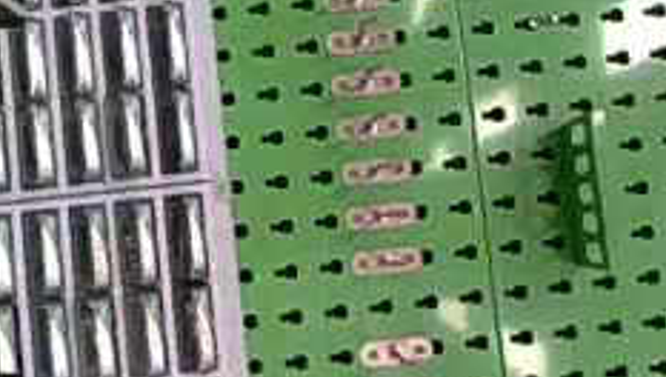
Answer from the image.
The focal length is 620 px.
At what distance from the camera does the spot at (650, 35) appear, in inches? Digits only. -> 28.1
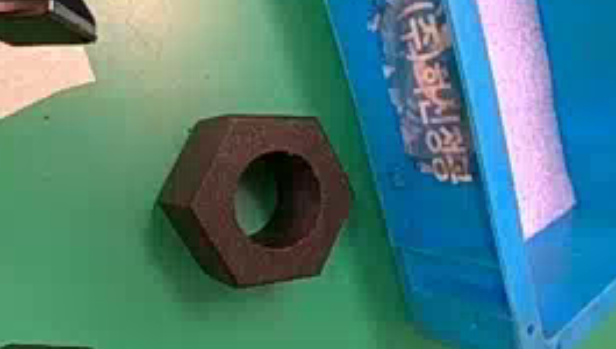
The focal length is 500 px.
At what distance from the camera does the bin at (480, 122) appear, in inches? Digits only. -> 10.0
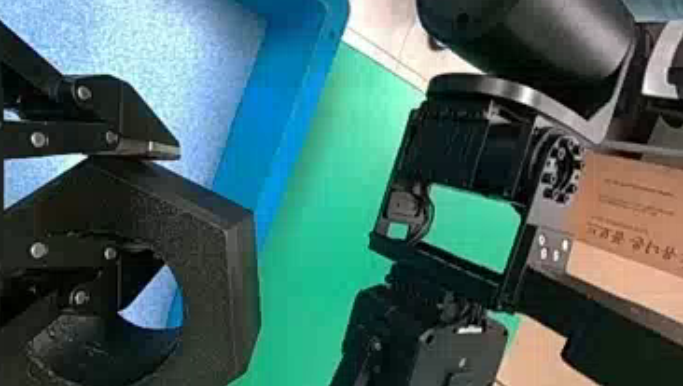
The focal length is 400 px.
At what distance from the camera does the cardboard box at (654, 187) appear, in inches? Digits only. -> 76.5
